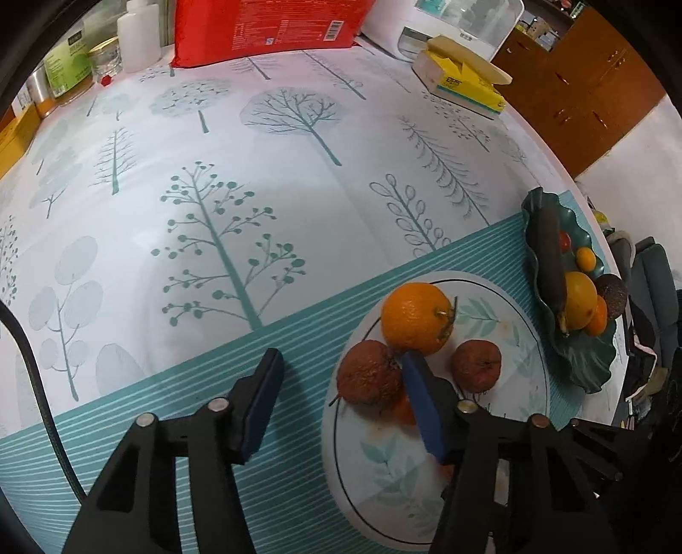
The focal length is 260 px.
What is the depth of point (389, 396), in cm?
11.3
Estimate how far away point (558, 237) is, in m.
0.18
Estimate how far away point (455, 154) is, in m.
0.23
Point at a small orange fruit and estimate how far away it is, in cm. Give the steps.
Position in the image: (417, 318)
Endpoints: (381, 314), (453, 322)
Size in the image = √((453 − 381)² + (322 − 314)²) = 72 px
Real size ≈ 3.6 cm
Distance from the camera = focal length × real size / size in the image = 260 × 3.6 / 72 = 13.0 cm
